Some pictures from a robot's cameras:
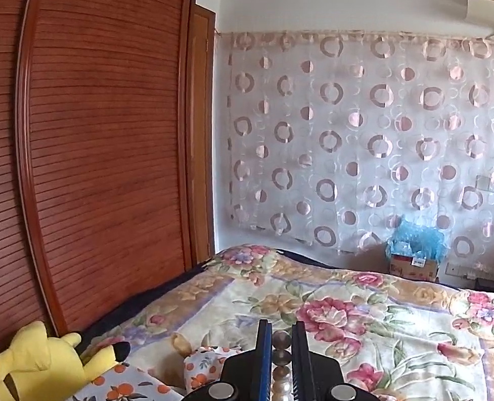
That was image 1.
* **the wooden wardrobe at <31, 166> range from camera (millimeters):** 727
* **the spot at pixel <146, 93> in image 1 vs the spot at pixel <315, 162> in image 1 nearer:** spot at pixel <146, 93> in image 1
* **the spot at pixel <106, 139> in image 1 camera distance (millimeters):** 966
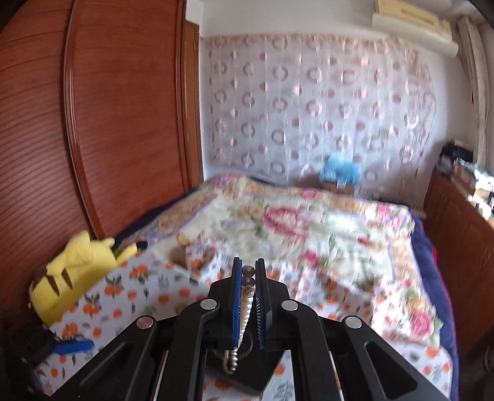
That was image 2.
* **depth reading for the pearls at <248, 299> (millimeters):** 120
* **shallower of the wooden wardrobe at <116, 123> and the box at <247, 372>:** box
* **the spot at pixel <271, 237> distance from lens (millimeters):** 920
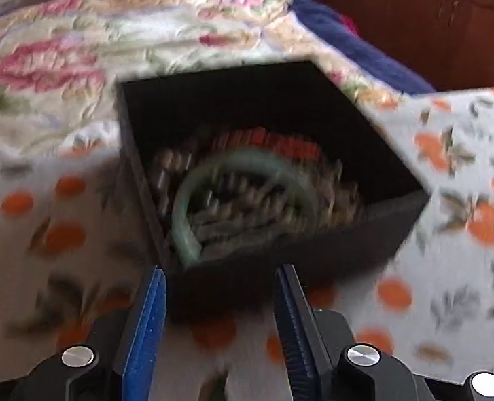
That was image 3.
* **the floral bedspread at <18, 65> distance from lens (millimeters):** 855
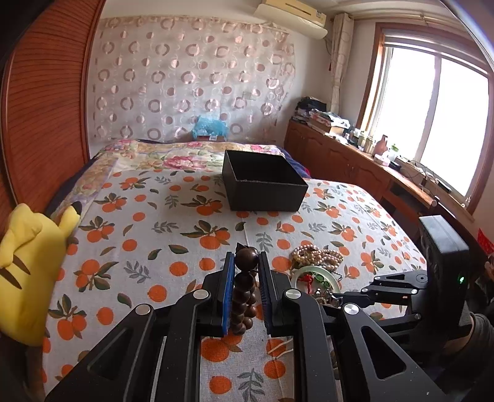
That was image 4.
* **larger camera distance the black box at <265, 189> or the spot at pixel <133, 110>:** spot at pixel <133, 110>
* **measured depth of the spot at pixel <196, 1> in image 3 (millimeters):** 1162
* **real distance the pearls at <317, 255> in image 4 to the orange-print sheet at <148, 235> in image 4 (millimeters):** 233
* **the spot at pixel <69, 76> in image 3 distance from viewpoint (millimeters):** 826
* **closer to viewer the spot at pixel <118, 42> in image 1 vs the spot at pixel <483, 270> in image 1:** spot at pixel <118, 42> in image 1
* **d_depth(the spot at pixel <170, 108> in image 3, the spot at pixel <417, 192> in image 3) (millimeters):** 50
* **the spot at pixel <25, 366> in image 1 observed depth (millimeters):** 492
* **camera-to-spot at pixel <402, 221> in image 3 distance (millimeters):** 187
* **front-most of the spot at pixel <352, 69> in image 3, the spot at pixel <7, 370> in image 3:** spot at pixel <7, 370> in image 3
